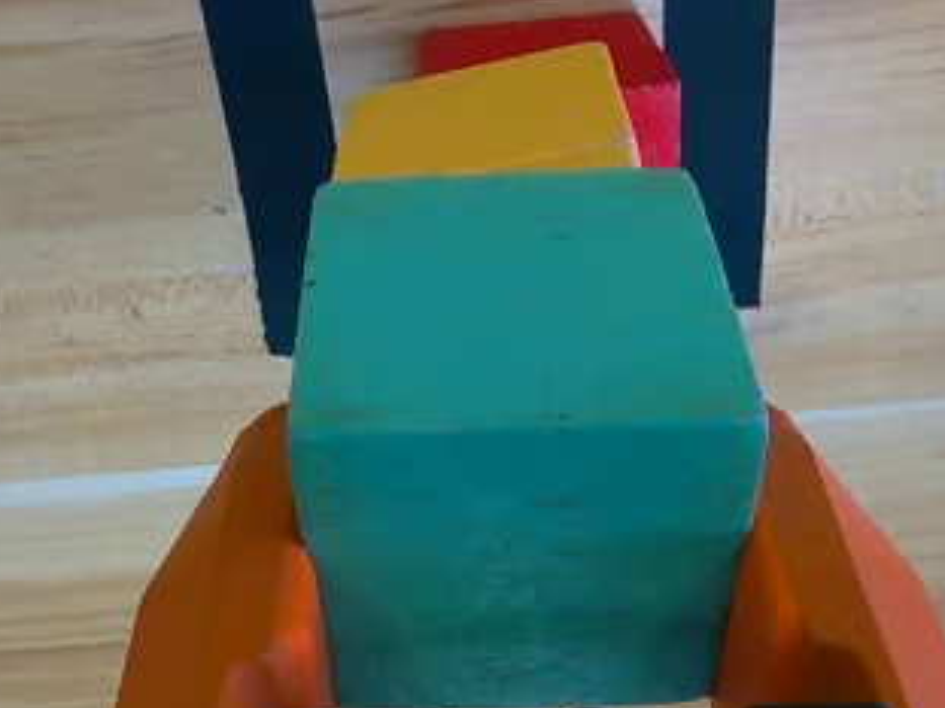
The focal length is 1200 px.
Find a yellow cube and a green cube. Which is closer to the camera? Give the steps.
Yellow cube: pixel (487, 116), depth ≈ 16.5 cm
Green cube: pixel (518, 433), depth ≈ 10.1 cm
Comparison: 10.1 < 16.5
Closer to the camera: green cube
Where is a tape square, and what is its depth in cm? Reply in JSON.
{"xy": [238, 31], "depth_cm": 21.6}
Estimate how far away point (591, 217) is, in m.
0.120
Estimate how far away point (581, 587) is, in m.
0.112
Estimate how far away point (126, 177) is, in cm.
23.1
